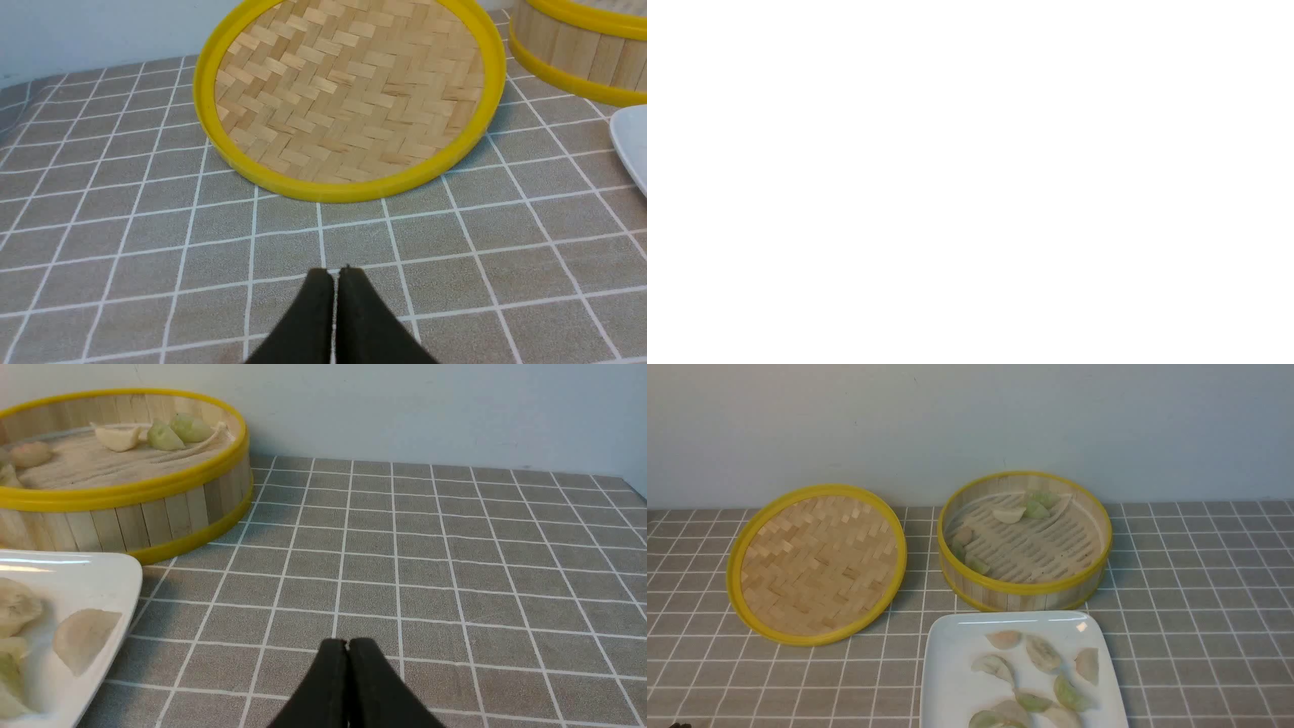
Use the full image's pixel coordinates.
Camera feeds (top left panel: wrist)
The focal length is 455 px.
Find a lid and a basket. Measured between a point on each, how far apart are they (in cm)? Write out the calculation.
Lid: at (349, 96), depth ≈ 38.5 cm
Basket: at (570, 51), depth ≈ 38.7 cm
Gap in the image plane ≈ 19.1 cm
Depth gap = 38.7 − 38.5 = 0.2 cm
Total distance = √(gap in the image plane² + depth gap²) = √(19.1² + 0.2²) = 19.1 cm
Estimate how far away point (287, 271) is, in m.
0.290
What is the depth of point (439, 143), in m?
0.349
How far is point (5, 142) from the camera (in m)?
0.434
